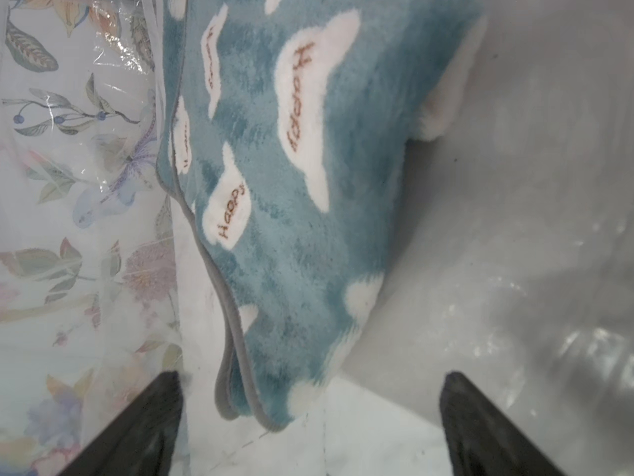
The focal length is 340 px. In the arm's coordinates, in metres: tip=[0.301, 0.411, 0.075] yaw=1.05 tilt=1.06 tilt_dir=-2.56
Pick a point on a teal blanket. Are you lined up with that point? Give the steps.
Teal blanket: pixel (318, 62)
Spot straight below the gripper: (437, 346)
Error right in the picture ≈ -0.029 m
Error up in the picture ≈ 0.097 m
Picture right, in the arm's axes = (cos(yaw), sin(yaw)) = (cos(1.05), sin(1.05)) = (0.498, 0.867)
Picture up, in the arm's axes = (-sin(yaw), cos(yaw)) = (-0.867, 0.498)
Move = error right · picture right + error up · picture up = -0.029 · (0.498, 0.867) + 0.097 · (-0.867, 0.498) = (-0.099, 0.023) m
Goal = tip + move = (0.301, 0.411) + (-0.099, 0.023) = (0.202, 0.434) m
Distance to move = √((-0.099)² + 0.023²) = 0.102 m
Lined up (within 0.02 m)? 0.102 ≥ 0.02, so no
